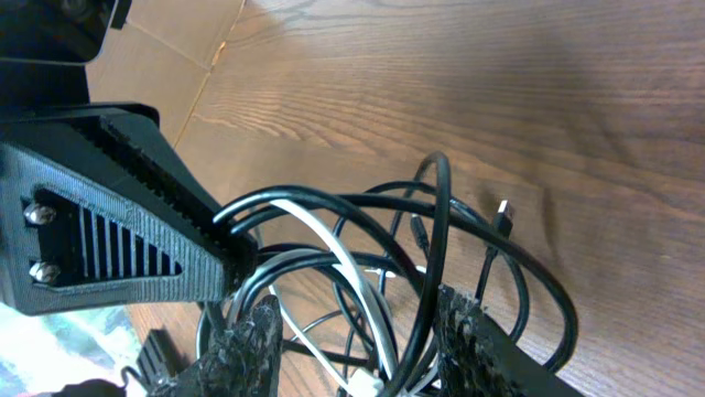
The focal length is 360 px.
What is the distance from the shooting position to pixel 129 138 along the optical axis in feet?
0.411

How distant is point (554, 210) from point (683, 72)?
12.5 centimetres

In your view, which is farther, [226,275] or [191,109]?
[191,109]

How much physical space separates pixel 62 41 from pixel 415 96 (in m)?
0.340

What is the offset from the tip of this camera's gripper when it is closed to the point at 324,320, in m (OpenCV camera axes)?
(-0.026, 0.097, 0.288)

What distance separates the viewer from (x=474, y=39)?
37.9 centimetres

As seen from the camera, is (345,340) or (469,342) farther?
(345,340)

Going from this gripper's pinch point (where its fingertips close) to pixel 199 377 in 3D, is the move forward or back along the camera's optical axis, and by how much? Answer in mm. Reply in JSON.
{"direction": "back", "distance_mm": 38}

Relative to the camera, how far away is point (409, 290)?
330mm

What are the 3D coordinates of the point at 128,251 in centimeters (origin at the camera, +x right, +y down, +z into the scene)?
(-6.8, 1.7, 11.0)

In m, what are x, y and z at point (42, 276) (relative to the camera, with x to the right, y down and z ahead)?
(-0.095, 0.025, 0.110)

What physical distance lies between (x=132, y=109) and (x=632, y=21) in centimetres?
35.6

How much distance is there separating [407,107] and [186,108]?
0.692 meters

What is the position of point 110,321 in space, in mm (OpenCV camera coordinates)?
(-606, 316, 900)

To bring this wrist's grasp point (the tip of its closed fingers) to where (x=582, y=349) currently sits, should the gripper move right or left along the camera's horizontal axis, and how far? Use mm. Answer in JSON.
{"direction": "right", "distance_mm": 152}

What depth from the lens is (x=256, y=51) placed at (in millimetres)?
762

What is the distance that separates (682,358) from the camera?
20.0 centimetres

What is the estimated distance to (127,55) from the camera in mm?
789

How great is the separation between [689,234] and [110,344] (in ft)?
3.686

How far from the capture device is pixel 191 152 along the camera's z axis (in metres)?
0.801

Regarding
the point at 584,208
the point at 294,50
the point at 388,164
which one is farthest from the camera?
the point at 294,50

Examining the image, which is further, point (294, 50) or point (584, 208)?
point (294, 50)

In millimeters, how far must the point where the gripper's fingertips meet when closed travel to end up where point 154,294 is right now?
63

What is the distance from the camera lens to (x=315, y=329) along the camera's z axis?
0.388 m

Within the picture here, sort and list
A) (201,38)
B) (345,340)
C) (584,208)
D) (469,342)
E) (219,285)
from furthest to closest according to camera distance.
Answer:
1. (201,38)
2. (345,340)
3. (584,208)
4. (219,285)
5. (469,342)

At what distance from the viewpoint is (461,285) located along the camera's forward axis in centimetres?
29.9

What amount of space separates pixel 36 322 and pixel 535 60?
42.35 inches
